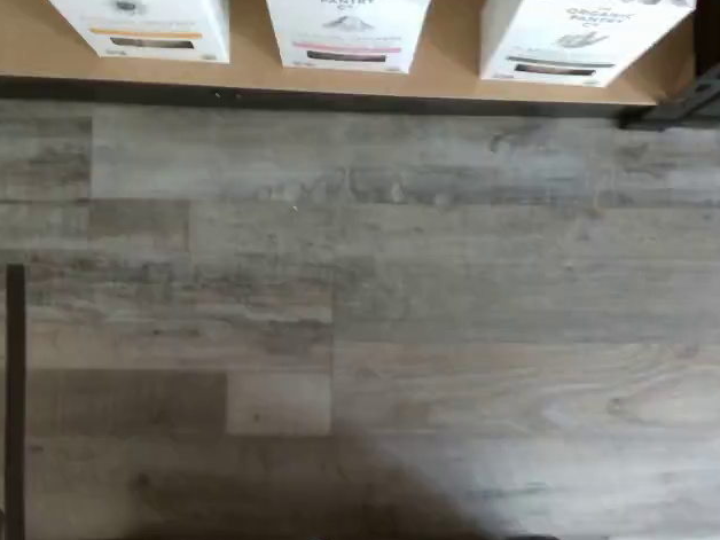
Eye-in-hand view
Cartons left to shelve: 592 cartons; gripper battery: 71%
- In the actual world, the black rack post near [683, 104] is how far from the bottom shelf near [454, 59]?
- It's about 224 mm.
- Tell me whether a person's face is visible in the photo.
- No, there is no face visible in the photo.
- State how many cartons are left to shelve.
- There are 592 cartons left to shelve.
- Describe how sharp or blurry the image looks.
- The image looks somewhat soft and blurry, with little fine detail.
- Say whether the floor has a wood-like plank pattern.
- Yes, the floor has a wood-like plank pattern.
